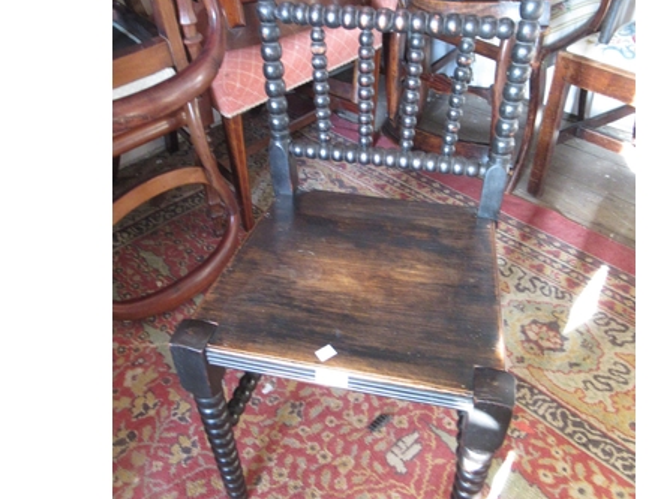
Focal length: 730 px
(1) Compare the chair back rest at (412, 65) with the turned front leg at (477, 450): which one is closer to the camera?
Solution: the turned front leg
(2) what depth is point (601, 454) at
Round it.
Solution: 5ft
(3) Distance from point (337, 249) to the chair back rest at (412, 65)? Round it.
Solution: 1ft
